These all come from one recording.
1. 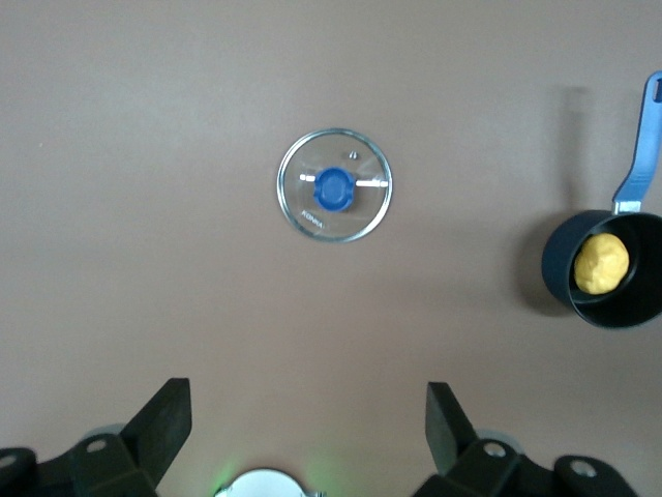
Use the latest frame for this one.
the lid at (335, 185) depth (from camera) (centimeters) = 56
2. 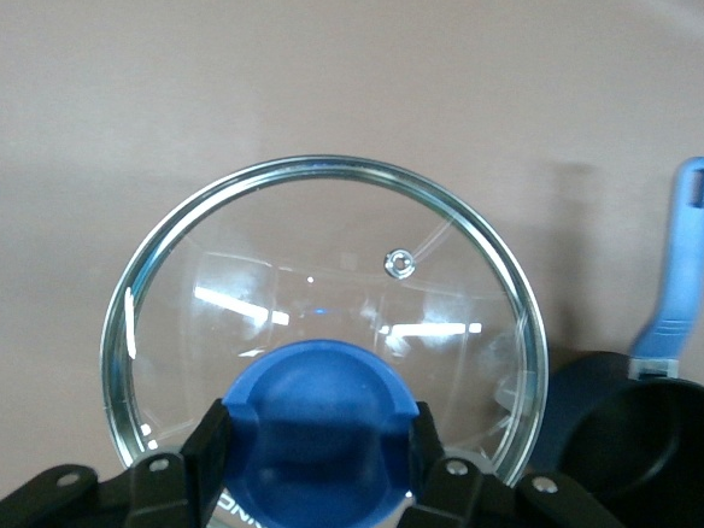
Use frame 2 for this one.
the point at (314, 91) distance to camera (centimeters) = 42
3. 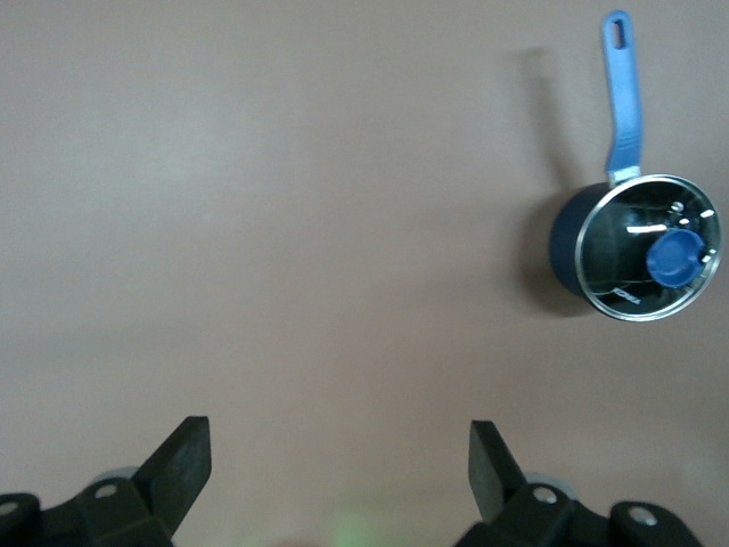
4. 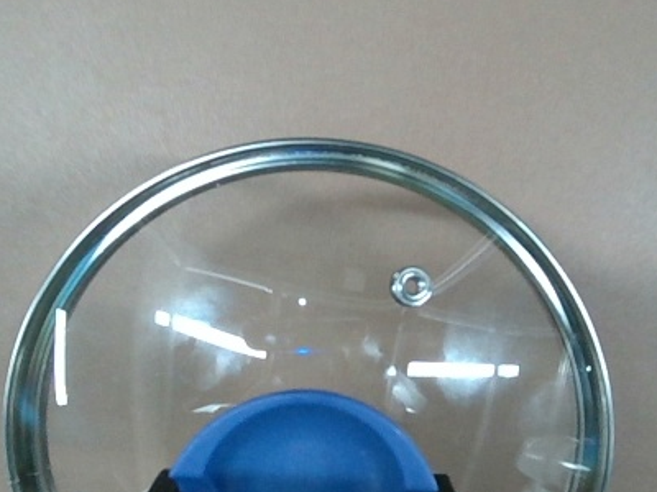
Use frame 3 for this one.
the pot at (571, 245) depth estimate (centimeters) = 52
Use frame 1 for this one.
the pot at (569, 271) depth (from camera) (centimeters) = 56
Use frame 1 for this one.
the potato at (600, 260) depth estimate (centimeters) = 57
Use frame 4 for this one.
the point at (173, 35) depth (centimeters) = 26
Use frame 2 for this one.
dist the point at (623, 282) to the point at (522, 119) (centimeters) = 18
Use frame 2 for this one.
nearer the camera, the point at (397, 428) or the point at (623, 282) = point at (397, 428)
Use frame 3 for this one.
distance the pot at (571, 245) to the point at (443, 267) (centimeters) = 16
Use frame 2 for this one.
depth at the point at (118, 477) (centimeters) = 11
